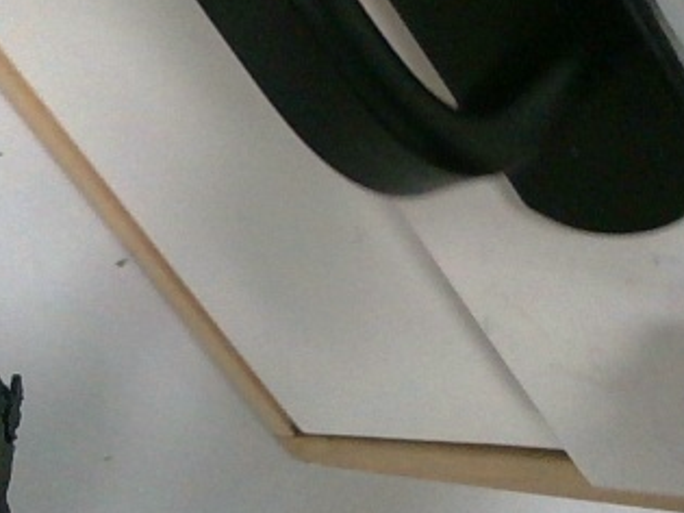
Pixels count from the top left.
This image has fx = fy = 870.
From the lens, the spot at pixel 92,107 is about 20.1 centimetres away.
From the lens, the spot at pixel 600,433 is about 16.0 centimetres away.
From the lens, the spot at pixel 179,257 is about 22.5 centimetres away.
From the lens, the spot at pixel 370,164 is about 8.9 centimetres away.
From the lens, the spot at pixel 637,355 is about 14.0 centimetres away.
